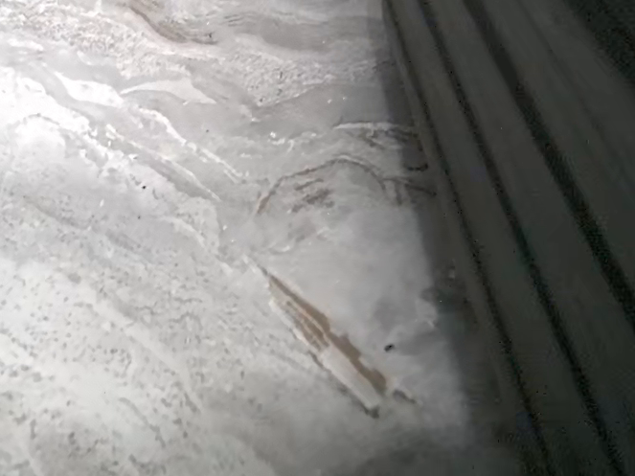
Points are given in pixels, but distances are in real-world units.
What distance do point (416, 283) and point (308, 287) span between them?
0.117 ft

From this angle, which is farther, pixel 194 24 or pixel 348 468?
pixel 194 24

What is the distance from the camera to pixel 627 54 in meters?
0.136

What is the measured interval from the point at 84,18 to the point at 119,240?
12.1 centimetres

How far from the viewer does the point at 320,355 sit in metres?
0.195

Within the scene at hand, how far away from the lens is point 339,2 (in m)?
0.318

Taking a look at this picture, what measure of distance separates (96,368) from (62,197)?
0.203 feet

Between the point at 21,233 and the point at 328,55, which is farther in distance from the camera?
the point at 328,55

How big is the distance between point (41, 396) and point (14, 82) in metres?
0.128

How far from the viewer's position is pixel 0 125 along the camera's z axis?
0.718 feet

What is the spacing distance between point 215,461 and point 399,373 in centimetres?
6.0

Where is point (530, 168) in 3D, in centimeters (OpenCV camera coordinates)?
(4.8, -1.6, 16.8)

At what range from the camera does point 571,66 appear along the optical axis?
0.153m

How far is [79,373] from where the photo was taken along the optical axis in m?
0.171

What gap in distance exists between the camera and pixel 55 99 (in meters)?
0.234

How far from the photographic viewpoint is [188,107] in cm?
24.8

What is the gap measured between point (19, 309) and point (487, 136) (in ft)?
0.458

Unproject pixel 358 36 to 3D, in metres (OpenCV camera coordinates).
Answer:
(0.016, -0.087, 0.302)

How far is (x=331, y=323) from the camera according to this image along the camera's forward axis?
20.3 centimetres

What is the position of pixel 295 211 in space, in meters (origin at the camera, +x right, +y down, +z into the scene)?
(-0.010, -0.009, 0.228)
